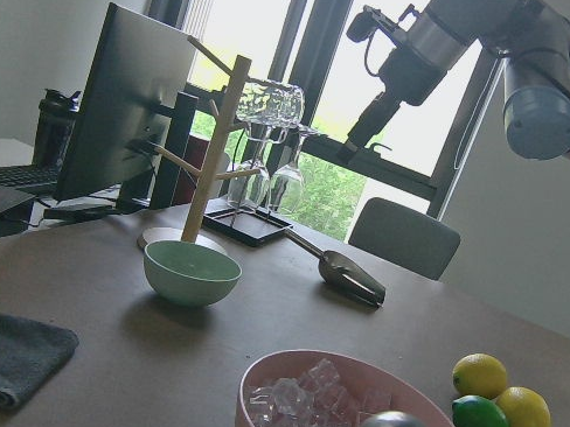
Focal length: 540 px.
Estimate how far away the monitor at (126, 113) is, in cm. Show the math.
True size ≈ 31.4 cm
Edges: (105, 188), (154, 20)
Size in pixels = √((154 - 105)² + (188 - 20)²) = 175 px
Distance from the camera = focal length · true size / size in pixels = 540 · 31.4 / 175 = 96.9 cm
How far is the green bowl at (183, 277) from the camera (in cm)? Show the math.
True size ≈ 11.8 cm
Edges: (144, 259), (231, 288)
Size in pixels = √((231 - 144)² + (288 - 259)²) = 92 px
Distance from the camera = focal length · true size / size in pixels = 540 · 11.8 / 92 = 69.3 cm
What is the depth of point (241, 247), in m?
1.047
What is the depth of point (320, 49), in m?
2.638
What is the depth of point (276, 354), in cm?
50.0
